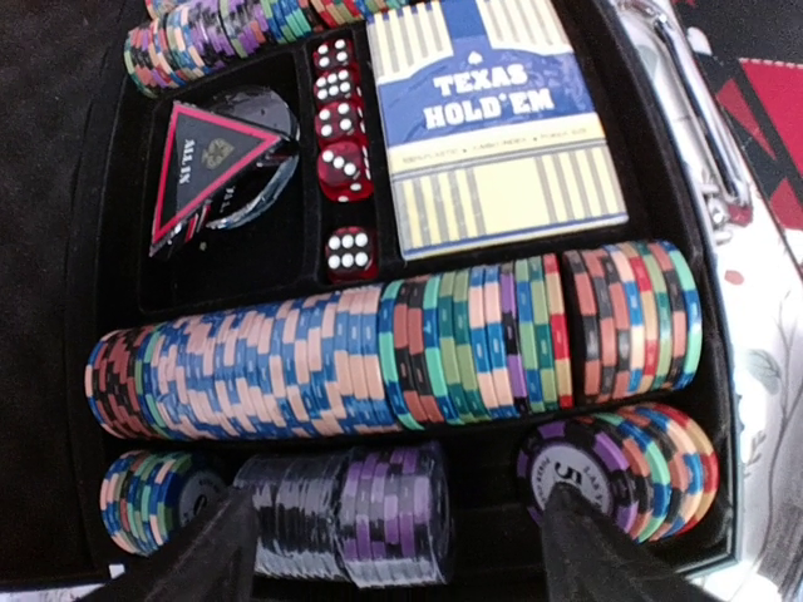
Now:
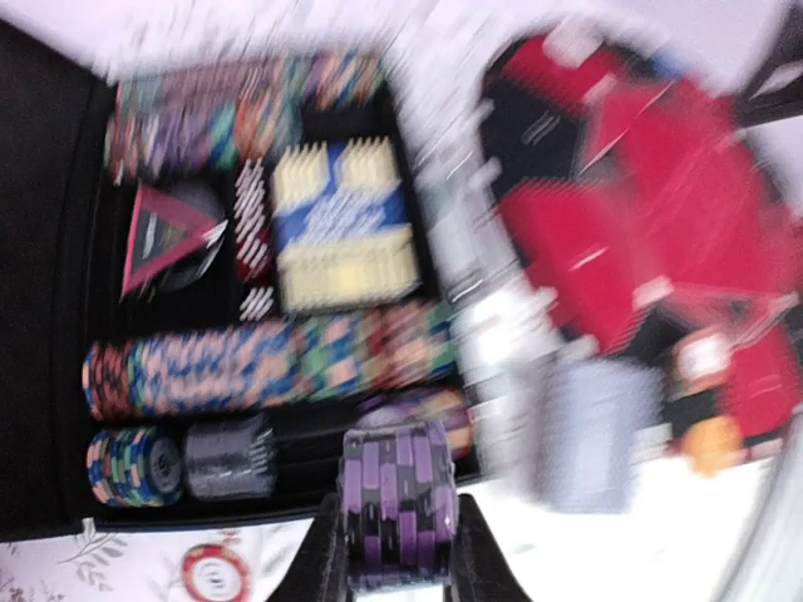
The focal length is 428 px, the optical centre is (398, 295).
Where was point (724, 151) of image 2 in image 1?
out of view
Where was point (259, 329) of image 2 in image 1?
[334, 305]
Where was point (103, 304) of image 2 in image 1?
[123, 270]
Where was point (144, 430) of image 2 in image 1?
[172, 462]
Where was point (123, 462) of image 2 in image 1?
[140, 511]
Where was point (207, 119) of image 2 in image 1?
out of view
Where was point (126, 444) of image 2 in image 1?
[145, 484]
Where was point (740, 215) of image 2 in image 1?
out of view
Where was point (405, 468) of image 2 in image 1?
moved
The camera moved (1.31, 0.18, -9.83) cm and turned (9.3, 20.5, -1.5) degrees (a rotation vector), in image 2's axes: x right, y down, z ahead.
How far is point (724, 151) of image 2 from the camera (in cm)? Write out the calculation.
In image 1: out of view, so can't triangulate
Depth by eye ≈ 37.3 cm
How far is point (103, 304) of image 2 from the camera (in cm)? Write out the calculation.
In image 1: (123, 270)
Lens distortion: too large to triangulate
Depth by eye ≈ 19.1 cm
